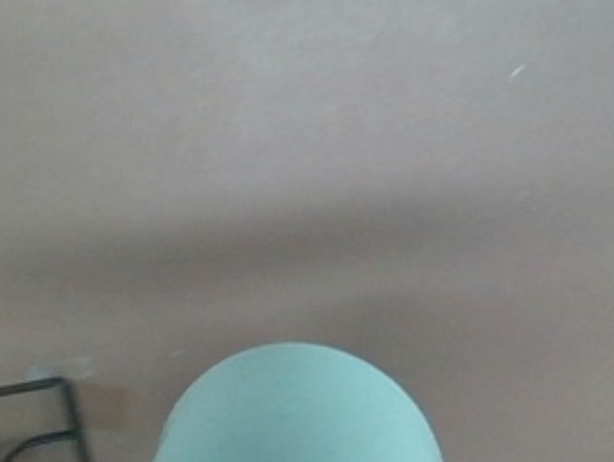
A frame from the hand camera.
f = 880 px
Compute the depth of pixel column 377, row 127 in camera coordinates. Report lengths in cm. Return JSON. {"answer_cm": 41.4}
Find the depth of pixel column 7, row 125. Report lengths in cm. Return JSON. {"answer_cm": 41.7}
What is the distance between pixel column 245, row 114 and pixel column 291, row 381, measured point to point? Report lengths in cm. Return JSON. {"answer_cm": 24.5}
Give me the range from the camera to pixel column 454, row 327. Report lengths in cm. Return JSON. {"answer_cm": 42.6}
